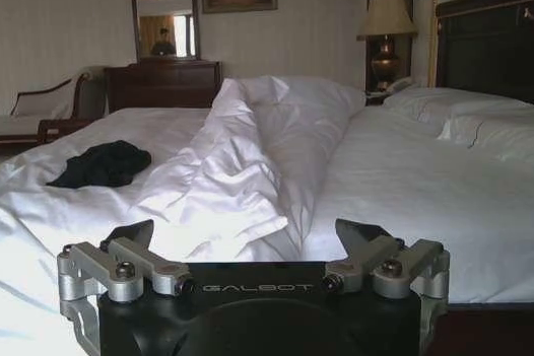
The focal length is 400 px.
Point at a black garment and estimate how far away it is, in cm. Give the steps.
Position in the image: (111, 163)
Edges: (58, 177), (150, 156)
Size in pixels = √((150 − 58)² + (177 − 156)²) = 94 px
Physical size ≈ 27.8 cm
Distance = focal length × physical size / size in pixels = 400 × 27.8 / 94 = 118.3 cm
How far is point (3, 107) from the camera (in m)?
4.587
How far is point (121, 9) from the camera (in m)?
4.305
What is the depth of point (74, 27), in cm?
437.1
